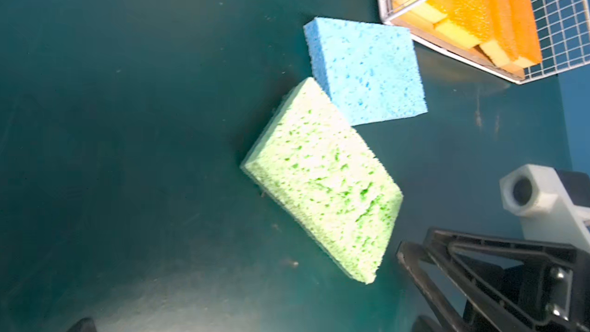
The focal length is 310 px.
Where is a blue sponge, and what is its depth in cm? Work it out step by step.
Position in the image: (366, 71)
Edge pixels: (356, 22), (376, 121)
Apparent size = √((376 − 356)² + (121 − 22)²) = 101 px
Real size ≈ 7.2 cm
Depth = focal length × real size ÷ apparent size = 310 × 7.2 ÷ 101 = 22.1 cm
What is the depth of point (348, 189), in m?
0.195
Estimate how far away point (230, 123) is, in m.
0.184
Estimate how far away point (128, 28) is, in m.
0.160
